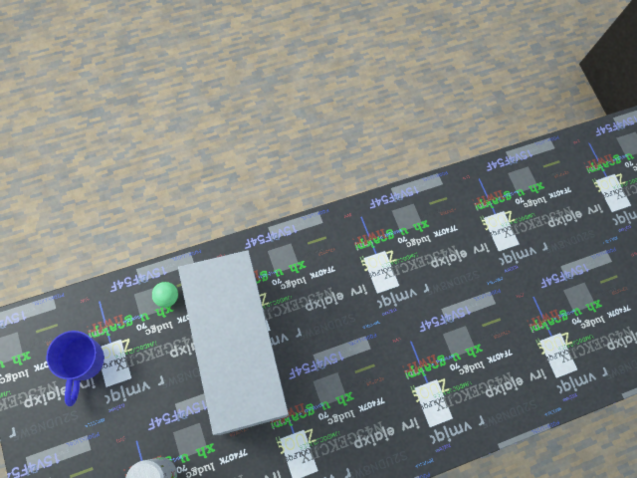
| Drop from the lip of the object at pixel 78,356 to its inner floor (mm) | 59 |
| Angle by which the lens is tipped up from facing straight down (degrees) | 18 |
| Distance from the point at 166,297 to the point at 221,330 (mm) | 157 |
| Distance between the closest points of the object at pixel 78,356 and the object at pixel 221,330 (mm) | 156 |
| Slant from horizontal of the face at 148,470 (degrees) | 1 |
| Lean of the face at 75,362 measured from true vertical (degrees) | 90 |
